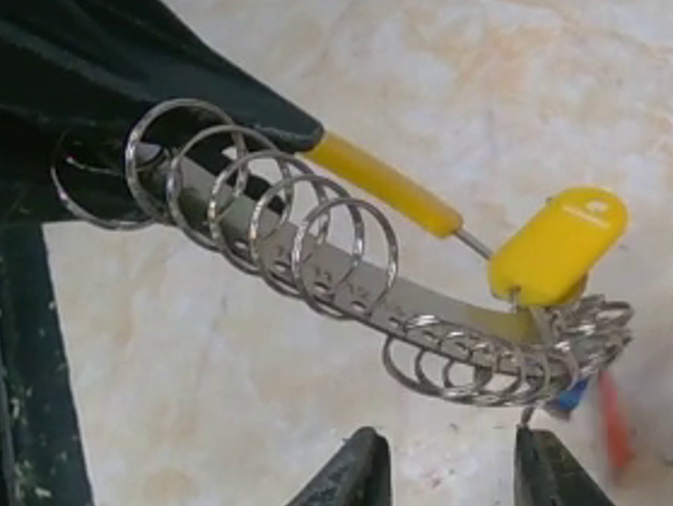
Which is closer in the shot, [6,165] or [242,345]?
[6,165]

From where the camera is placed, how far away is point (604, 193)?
0.250 m

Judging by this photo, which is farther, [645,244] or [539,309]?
[645,244]

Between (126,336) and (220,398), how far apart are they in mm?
58

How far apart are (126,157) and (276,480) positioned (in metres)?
0.185

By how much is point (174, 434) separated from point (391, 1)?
21.7 centimetres

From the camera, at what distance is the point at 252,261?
0.556 feet

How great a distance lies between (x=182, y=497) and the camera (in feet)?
1.108

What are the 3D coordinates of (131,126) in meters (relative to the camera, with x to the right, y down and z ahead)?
(-0.033, -0.021, 0.165)

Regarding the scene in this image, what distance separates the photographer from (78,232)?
1.439 ft

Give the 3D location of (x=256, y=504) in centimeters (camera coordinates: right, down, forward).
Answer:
(-2.7, 8.6, 32.3)

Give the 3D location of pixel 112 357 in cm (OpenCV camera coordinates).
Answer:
(-8.7, 4.2, 38.9)

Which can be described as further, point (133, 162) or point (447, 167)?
point (447, 167)

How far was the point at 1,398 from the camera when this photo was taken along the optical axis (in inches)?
16.58

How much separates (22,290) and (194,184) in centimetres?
31.1

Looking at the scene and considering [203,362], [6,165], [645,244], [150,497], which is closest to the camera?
[6,165]

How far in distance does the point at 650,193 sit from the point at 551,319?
12.5cm

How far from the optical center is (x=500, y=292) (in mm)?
234

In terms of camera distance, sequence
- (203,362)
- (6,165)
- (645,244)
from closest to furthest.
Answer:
(6,165)
(645,244)
(203,362)

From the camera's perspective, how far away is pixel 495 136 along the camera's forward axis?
0.370 metres

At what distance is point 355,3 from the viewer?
448mm

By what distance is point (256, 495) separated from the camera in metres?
0.325

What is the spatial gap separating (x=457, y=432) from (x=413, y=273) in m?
0.068
